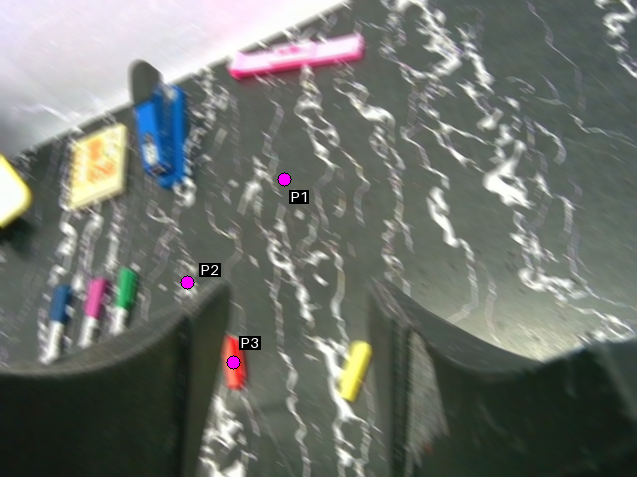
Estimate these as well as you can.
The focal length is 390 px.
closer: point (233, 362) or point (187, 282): Point (233, 362).
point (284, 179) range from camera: 0.382 m.
